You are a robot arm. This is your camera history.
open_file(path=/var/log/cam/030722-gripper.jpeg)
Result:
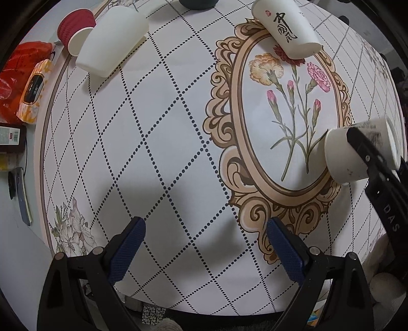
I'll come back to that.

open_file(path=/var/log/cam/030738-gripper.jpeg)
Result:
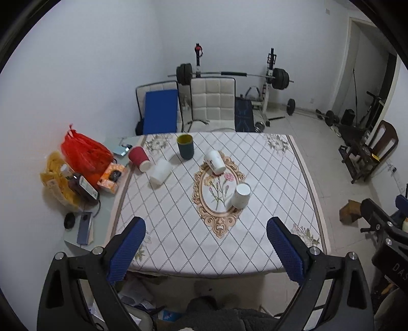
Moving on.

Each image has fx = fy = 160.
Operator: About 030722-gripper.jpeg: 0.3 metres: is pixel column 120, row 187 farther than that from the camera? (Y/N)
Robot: N
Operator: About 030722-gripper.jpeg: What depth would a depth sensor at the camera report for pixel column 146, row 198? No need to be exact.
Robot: around 0.17 metres
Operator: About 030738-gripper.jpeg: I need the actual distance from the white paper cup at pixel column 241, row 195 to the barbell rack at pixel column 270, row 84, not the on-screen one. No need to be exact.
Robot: around 2.15 metres
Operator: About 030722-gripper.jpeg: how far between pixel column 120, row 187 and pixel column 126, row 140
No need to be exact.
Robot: around 0.06 metres
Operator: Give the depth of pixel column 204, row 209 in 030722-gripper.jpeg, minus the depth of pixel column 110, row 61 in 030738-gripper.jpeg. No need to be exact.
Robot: -0.58 metres
